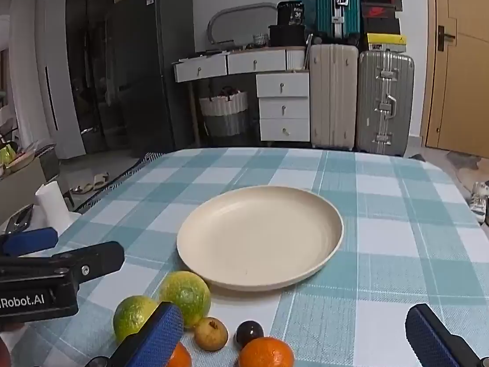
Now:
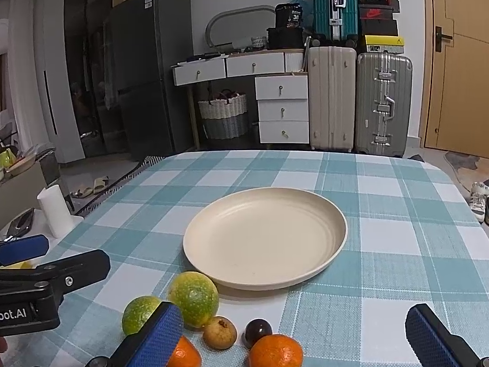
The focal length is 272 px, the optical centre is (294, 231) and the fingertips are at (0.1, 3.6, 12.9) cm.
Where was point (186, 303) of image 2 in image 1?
[177, 303]
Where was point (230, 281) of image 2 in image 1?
[222, 281]
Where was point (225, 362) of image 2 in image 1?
[215, 364]
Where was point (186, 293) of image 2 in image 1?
[177, 293]
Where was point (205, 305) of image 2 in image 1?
[196, 305]
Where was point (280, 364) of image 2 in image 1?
out of view
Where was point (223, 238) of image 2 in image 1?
[217, 237]
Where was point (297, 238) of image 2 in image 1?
[292, 237]
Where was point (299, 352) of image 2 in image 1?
[289, 355]
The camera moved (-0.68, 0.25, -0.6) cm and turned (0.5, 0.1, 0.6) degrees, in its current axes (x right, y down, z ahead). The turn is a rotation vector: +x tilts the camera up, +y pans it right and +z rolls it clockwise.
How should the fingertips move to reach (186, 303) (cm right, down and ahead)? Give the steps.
Match in image 1: (177, 303)
Lens distortion: too large to triangulate
Depth ≈ 21.9 cm
Right of the camera ≈ -9.4 cm
Down from the camera ≈ 6.3 cm
From the fingertips = (right, down, depth) − fingertips = (-9.4, 6.3, 21.9) − (0.1, 3.6, 12.9) = (-9.5, 2.7, 9.0) cm
If I closed now, would that point be between the fingertips? no
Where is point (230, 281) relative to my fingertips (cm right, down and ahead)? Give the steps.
Match in image 1: (222, 281)
Lens distortion: small
Without the rotation = (222, 281) rotated by (-0.5, -0.1, -0.6) degrees = (222, 284)
Disparity in x = 222 − 230 = -8 px, too small to triangulate
Depth ≈ 26.3 cm
Right of the camera ≈ -6.4 cm
Down from the camera ≈ 4.9 cm
From the fingertips = (right, down, depth) − fingertips = (-6.4, 4.9, 26.3) − (0.1, 3.6, 12.9) = (-6.5, 1.3, 13.4) cm
If I closed now, would that point be between the fingertips? no
